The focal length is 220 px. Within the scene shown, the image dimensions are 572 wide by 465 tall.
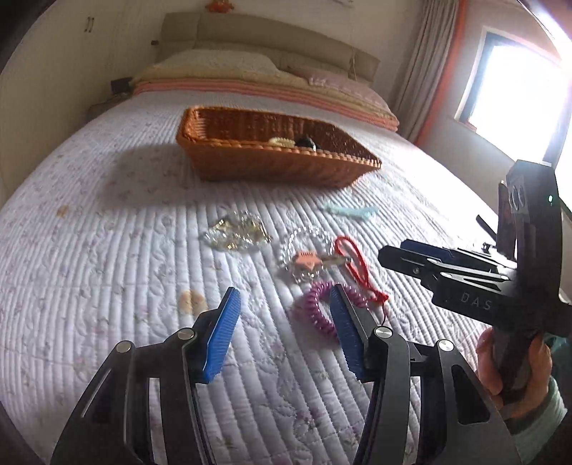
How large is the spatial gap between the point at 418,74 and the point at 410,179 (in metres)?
2.044

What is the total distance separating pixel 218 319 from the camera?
0.283ft

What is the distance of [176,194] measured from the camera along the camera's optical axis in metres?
0.226

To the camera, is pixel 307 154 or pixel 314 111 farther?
pixel 314 111

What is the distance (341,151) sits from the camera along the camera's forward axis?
37.3 centimetres

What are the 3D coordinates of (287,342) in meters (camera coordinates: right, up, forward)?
(0.001, -0.073, 0.140)

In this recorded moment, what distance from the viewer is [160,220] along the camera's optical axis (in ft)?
0.627

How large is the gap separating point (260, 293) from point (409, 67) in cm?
263.3

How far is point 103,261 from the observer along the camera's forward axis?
13.8 cm

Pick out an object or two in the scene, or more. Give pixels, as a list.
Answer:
- clear bead bracelet (303, 250)
- purple coil band (314, 304)

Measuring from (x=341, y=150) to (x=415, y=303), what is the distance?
0.292 metres

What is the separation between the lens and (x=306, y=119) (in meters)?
0.385

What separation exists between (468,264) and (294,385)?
0.178m

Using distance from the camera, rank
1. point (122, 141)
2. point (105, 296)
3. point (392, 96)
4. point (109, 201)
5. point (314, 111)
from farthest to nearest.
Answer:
point (392, 96) → point (314, 111) → point (122, 141) → point (109, 201) → point (105, 296)

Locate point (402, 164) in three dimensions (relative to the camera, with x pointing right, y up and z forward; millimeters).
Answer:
(380, 235, 620)

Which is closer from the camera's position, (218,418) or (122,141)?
(218,418)

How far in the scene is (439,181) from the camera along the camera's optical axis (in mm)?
653

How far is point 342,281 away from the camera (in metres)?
0.193
